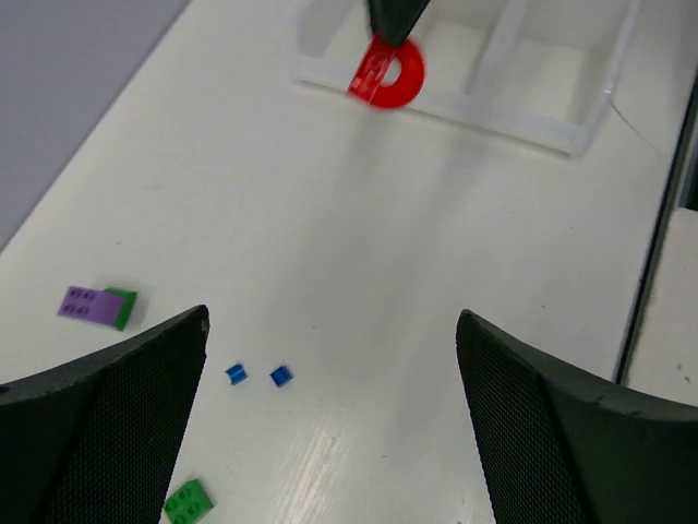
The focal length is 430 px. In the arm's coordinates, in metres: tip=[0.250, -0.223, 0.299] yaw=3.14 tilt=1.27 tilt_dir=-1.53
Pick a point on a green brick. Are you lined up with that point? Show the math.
Green brick: at (188, 504)
Where the gripper would land if lowered vertically: (387, 395)
Offset right in the picture ≈ -0.182 m
Offset up in the picture ≈ -0.098 m
Picture right, in the arm's axes = (cos(yaw), sin(yaw)) = (cos(3.14), sin(3.14)) = (-1.000, 0.002)
Picture up, in the arm's axes = (-sin(yaw), cos(yaw)) = (-0.002, -1.000)
Move = offset right × picture right + offset up × picture up = -0.182 × (-1.000, 0.002) + (-0.098) × (-0.002, -1.000) = (0.182, 0.098) m
Target = tip + move = (0.250, -0.223) + (0.182, 0.098) = (0.432, -0.125) m
Distance to move = √(0.182² + 0.098²) = 0.207 m
Lined up (within 0.02 m)? 0.207 ≥ 0.02, so no
